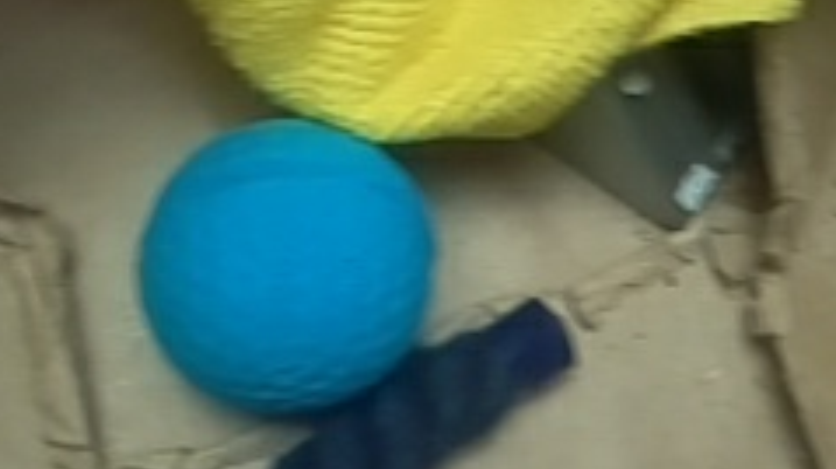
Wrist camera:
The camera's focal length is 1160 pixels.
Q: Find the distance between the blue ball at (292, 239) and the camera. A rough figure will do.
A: 0.16 meters.
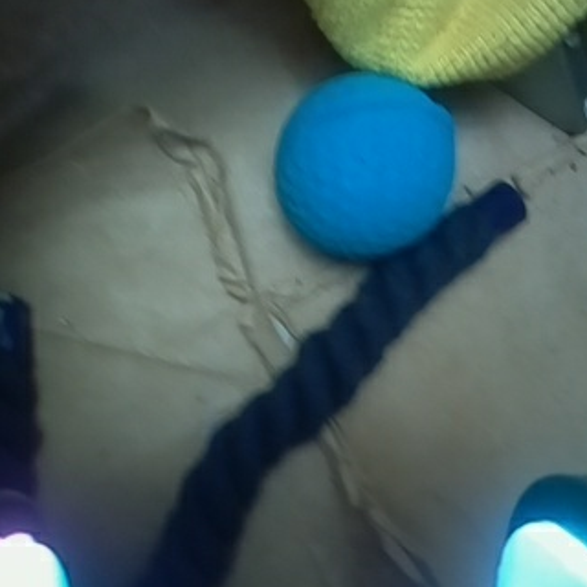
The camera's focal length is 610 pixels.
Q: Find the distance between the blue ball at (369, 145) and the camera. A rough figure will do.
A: 0.13 meters.
